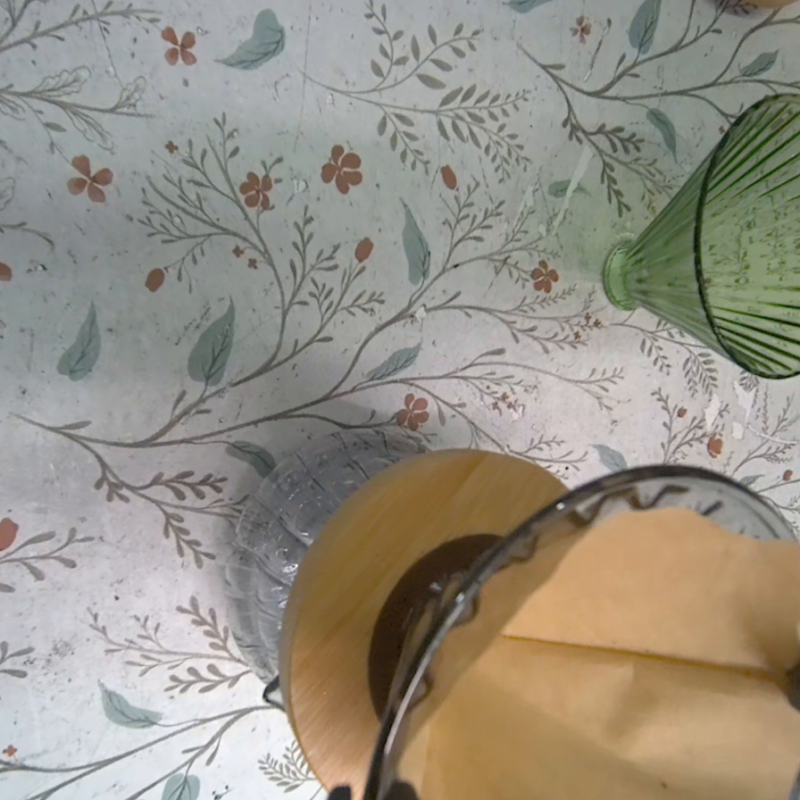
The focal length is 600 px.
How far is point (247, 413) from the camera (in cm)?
23.9
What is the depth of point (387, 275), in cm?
25.2
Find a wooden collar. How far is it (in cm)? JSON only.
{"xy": [345, 591], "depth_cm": 14.9}
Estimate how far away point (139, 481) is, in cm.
22.7
